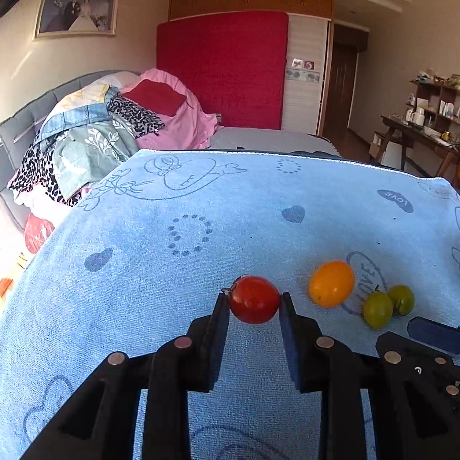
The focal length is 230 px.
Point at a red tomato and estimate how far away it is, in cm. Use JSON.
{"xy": [254, 300], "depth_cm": 11.2}
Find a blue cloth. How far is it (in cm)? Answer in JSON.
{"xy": [220, 227], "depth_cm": 24.9}
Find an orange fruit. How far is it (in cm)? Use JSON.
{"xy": [331, 283], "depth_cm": 16.9}
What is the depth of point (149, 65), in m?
2.104
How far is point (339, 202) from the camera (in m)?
0.315
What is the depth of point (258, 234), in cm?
24.7
